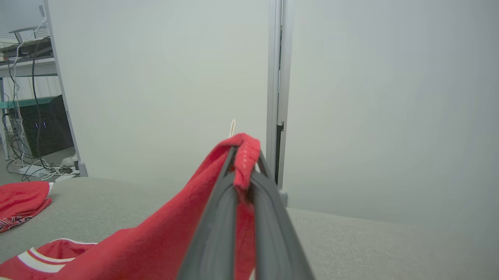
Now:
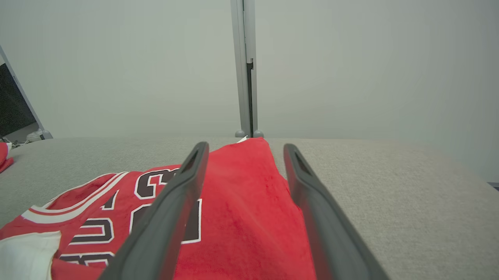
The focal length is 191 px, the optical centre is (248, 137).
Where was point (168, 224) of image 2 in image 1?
on the gripper
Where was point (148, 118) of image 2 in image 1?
[177, 164]
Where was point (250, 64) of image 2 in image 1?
[280, 127]
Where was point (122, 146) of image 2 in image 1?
[152, 200]
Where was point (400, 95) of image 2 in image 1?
[437, 172]
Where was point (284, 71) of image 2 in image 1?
[313, 136]
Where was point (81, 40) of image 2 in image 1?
[132, 90]
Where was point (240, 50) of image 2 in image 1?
[272, 114]
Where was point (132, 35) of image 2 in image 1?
[177, 91]
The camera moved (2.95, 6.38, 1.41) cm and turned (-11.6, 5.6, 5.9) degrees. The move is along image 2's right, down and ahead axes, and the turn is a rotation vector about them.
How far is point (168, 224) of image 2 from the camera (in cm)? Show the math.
Match in image 1: it moves with the camera, so can't triangulate
Depth ≈ 6.2 cm
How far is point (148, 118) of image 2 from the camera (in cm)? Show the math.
Match in image 1: (177, 164)
Lens distortion: small
Without the rotation = (177, 164) rotated by (11.6, -5.6, -5.9) degrees = (157, 134)
Disparity in y = 134 − 118 = 16 px
Pixels from centre = 134 − 137 = -3 px
Depth = (focal length × move down − pixels from centre × move ahead) / disparity = (191 × 6.38 − (-3) × 1.41) / 16 = (1218.58 − (-4.23)) / 16 = 1222.81 / 16 = 76.4 cm
